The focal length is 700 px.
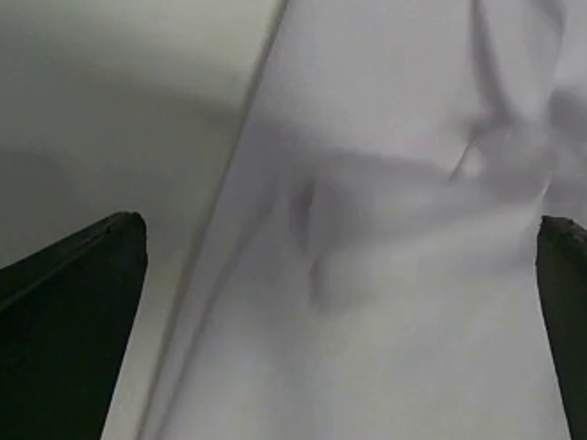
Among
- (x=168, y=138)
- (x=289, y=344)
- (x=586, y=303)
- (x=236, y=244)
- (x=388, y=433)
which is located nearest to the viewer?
(x=586, y=303)

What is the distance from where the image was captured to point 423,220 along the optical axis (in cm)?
25.7

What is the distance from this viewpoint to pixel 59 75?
0.181m

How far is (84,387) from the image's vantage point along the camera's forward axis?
4.99 inches

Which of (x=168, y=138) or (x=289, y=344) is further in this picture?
(x=289, y=344)

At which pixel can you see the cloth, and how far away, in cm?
[520,75], 24.9 cm

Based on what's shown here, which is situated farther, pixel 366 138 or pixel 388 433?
pixel 388 433

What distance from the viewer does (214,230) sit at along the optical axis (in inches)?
8.66

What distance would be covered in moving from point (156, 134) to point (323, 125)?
5.3 centimetres

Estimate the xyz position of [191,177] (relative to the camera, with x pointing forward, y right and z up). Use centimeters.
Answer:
(20.9, -2.9, 1.3)

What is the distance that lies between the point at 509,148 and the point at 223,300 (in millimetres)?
121

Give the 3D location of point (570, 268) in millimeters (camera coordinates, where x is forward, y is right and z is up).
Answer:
(122, 49, -9)

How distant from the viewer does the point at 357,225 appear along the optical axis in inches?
9.63

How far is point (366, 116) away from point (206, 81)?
0.186ft

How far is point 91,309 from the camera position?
12.8 centimetres

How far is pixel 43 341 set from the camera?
0.111 meters

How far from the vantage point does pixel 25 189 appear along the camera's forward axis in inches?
7.48
